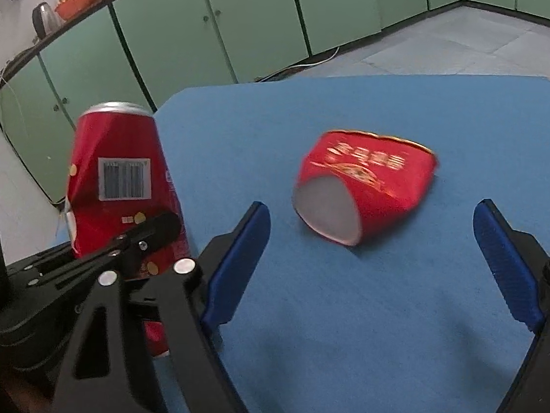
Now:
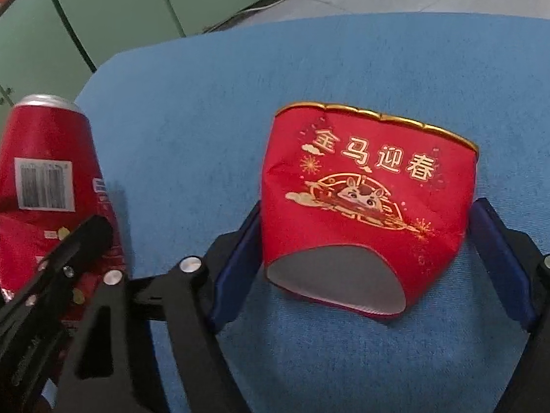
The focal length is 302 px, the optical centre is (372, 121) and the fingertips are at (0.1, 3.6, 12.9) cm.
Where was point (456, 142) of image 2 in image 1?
[420, 149]
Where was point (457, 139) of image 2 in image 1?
[421, 147]
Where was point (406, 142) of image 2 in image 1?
[390, 149]
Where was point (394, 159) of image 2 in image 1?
[381, 158]
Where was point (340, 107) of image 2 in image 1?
[355, 131]
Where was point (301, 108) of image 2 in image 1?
[332, 133]
